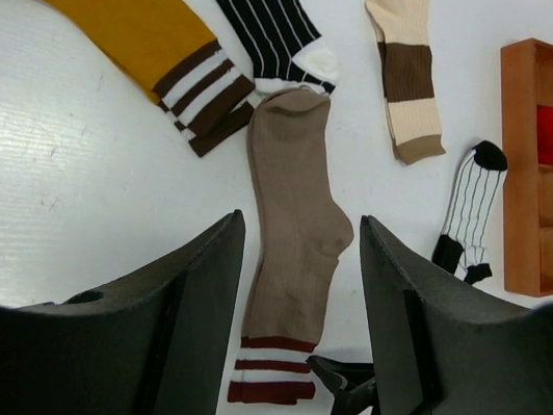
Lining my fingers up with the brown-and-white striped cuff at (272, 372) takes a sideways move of 3.6 cm left.
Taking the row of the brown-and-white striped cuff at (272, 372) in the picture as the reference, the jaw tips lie above it.
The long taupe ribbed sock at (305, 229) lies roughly 25.7 cm from the fingertips.
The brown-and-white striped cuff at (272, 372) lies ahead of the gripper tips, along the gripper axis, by 1.8 cm.
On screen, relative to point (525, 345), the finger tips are higher.
